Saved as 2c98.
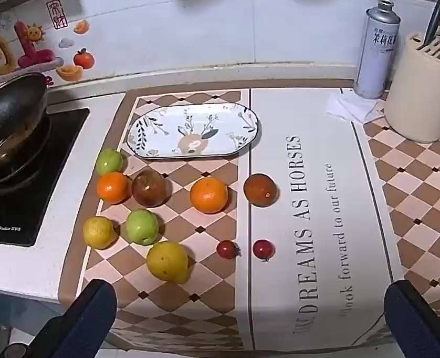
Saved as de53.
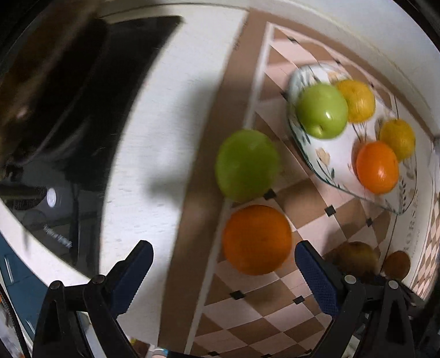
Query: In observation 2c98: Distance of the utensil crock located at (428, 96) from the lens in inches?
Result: 20.9 inches
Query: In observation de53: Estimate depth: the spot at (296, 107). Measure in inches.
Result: 5.9 inches
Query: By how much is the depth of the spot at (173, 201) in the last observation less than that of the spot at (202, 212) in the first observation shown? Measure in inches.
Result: 15.4 inches
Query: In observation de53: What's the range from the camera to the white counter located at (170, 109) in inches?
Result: 7.1 inches
